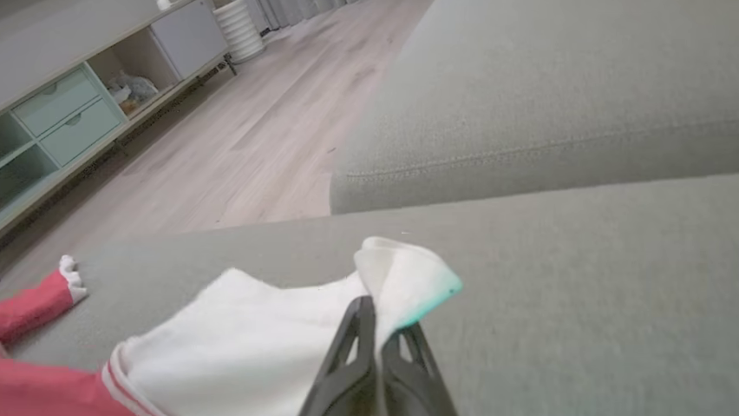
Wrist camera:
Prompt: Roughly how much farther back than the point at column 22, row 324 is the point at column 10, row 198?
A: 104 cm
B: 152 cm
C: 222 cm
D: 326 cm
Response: B

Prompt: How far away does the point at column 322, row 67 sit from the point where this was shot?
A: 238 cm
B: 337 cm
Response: A

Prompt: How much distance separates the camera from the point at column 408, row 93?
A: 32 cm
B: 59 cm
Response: B

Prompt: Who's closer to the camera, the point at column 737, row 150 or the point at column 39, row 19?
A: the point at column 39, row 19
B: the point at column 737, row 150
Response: B

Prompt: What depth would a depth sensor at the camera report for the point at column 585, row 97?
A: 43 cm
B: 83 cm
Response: A

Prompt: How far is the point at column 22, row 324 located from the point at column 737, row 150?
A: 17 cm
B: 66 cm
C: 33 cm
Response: B

